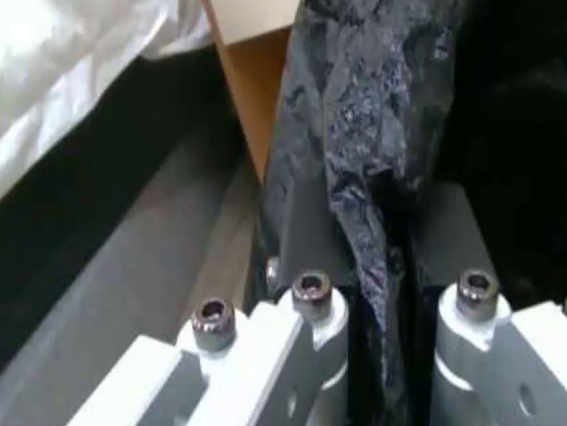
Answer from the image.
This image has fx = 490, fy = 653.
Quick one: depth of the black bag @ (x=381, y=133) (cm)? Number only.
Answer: 10.6
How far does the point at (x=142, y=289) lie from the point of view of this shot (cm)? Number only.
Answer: 71.7
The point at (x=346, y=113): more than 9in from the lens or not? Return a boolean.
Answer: False
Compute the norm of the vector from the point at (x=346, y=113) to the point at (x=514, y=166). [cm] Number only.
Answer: 11.9
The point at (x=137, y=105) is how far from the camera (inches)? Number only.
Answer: 28.2
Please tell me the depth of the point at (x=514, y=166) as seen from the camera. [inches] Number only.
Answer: 7.8
